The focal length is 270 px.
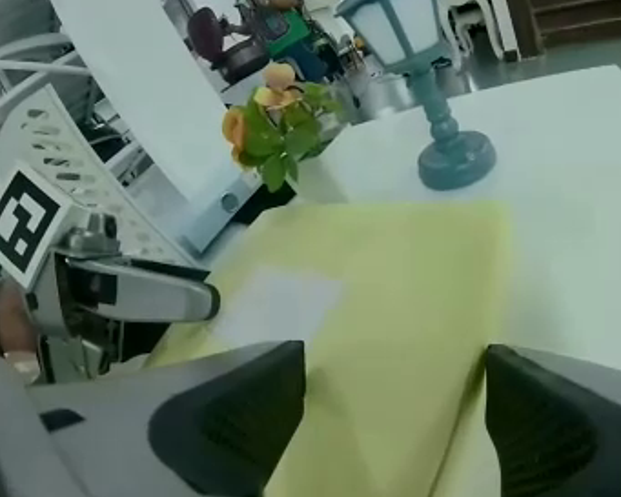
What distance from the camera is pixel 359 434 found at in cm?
9.7

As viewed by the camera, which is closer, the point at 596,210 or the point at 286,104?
the point at 596,210

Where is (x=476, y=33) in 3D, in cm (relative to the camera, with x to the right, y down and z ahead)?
(166.5, -233.6, 205.3)

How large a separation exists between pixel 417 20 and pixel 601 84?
248 millimetres

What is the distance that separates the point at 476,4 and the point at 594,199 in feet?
8.592

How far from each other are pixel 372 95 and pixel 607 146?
3087 millimetres

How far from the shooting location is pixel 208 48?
131.3 centimetres

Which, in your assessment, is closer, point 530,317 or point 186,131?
point 530,317

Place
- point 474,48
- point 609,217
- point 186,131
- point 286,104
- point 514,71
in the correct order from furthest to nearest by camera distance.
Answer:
point 474,48, point 514,71, point 186,131, point 286,104, point 609,217

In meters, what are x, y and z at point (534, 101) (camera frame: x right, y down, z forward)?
(0.240, -0.162, 0.208)

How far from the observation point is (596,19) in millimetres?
838

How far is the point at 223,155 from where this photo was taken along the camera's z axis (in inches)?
37.38

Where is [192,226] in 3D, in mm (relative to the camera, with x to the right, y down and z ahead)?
(-169, -28, 398)

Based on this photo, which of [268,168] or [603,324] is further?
[268,168]

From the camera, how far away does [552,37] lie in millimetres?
1114

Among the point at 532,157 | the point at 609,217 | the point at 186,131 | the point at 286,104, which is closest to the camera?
the point at 609,217

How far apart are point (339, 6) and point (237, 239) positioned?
319 mm

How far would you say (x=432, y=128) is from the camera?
197mm

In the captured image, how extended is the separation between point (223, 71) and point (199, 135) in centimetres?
84.8

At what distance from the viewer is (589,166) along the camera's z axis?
0.411 ft

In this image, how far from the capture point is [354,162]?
0.356 meters

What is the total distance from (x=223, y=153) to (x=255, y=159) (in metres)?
0.795

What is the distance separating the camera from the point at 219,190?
448 millimetres
